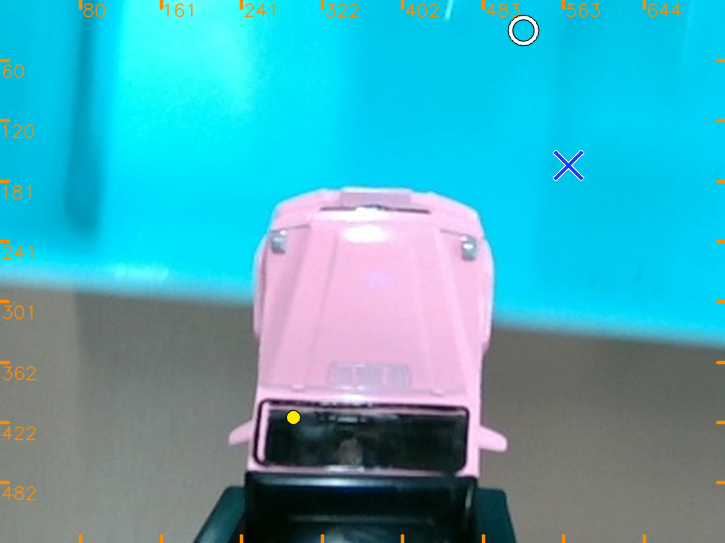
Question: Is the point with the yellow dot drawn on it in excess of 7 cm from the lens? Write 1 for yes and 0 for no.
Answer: 1

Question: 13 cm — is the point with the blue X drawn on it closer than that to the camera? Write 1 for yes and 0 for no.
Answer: 0

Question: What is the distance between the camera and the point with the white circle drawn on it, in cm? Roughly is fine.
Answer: 31 cm

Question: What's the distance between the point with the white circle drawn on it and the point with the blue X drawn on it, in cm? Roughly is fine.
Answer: 6 cm

